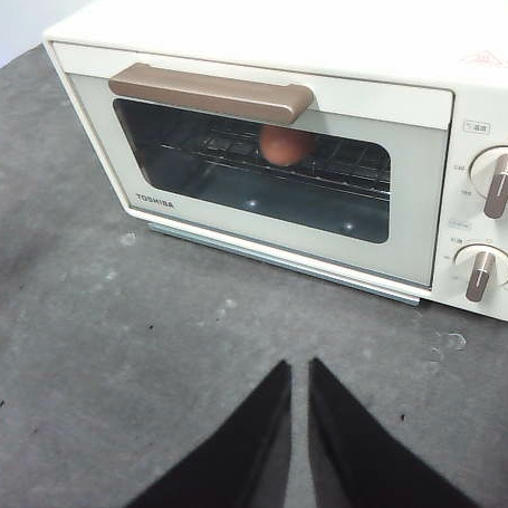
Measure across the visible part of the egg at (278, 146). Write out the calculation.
Actual span ≈ 4.1 cm
Opposite edges: (259, 143), (311, 151)
Apparent span = sqrt((311 - 259)^2 + (151 - 143)^2) = 53 px
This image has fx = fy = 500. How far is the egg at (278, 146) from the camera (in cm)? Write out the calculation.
Distance = focal length * actual span / apparent span = 500 * 4.1 / 53 = 38.7 cm
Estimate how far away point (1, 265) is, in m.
0.492
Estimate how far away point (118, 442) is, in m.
0.353
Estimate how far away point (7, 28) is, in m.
0.840
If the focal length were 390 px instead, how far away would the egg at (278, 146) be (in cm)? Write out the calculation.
Distance = focal length * actual span / apparent span = 390 * 4.1 / 53 = 30.2 cm
